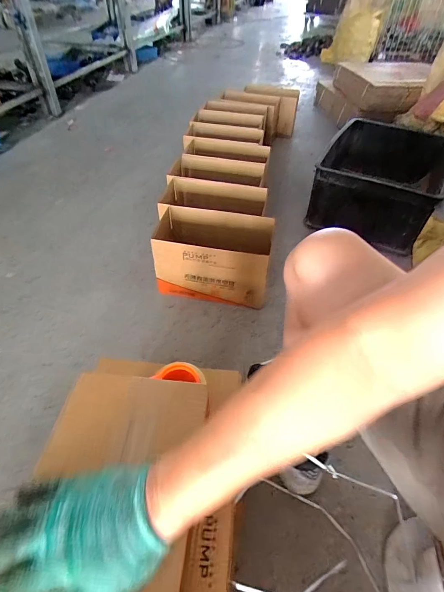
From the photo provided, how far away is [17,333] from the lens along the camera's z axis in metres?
0.947

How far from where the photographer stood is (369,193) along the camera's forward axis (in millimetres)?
1198

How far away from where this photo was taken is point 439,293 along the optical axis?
0.252 m

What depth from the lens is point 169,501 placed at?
294mm

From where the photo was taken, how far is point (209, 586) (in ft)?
1.535

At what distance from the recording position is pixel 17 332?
0.950 m

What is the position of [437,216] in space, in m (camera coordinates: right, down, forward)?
(0.834, -0.310, 1.269)

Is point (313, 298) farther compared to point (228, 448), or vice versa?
point (313, 298)

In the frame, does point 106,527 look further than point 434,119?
No

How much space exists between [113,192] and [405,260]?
3.976 feet

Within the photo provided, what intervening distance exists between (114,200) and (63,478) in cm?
130.0

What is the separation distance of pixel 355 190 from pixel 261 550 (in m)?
1.095

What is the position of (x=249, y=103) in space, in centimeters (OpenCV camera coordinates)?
(14.9, -103.8, 175.8)

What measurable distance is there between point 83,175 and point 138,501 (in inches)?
76.64

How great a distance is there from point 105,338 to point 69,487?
0.646 m

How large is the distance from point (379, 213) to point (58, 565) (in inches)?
53.82

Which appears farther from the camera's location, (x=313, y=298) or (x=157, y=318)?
(x=157, y=318)

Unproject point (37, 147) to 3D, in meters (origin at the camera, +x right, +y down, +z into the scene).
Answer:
(-0.960, -0.772, 1.689)

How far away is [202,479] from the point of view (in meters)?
0.296

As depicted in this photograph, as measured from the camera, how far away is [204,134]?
4.816ft

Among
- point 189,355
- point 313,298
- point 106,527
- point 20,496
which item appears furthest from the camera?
point 189,355

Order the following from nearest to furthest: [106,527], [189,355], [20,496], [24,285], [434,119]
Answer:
[106,527], [20,496], [189,355], [24,285], [434,119]

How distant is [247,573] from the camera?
0.603 meters
